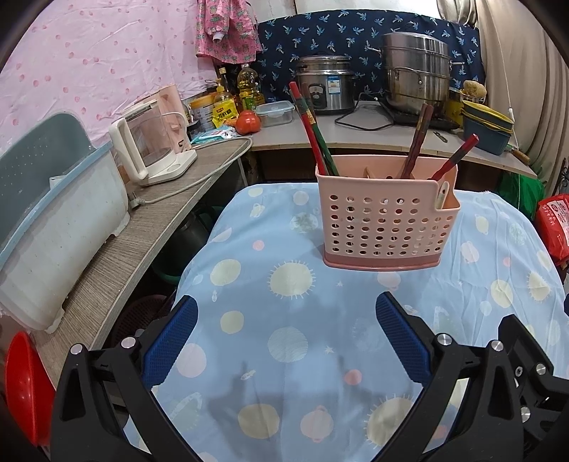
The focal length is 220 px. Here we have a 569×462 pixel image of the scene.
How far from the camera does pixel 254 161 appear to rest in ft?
2.623

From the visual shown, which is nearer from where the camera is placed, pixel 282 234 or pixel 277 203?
pixel 282 234

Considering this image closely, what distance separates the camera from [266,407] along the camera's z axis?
182 millimetres

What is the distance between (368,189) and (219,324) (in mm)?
251

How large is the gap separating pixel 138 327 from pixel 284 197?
0.566m

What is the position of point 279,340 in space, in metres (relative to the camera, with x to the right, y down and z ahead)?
(-0.007, 0.134, 0.243)

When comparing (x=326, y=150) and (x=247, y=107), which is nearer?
(x=326, y=150)

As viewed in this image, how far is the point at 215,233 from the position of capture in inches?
16.46

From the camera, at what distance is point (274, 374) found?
0.212m

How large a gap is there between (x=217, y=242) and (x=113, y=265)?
0.206m

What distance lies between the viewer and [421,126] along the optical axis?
20.7 cm

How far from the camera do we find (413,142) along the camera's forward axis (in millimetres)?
221

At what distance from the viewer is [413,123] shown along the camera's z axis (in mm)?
629

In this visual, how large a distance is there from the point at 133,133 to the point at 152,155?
0.093 metres

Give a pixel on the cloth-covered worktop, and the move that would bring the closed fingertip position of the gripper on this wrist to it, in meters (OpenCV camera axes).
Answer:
(285,320), offset (0.000, 0.079, 0.133)

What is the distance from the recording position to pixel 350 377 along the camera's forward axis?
7.65 inches

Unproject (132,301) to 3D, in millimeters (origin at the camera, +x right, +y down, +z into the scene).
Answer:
(-484, 225, 543)

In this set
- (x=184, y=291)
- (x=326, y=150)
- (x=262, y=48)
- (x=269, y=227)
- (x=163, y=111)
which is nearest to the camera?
(x=326, y=150)
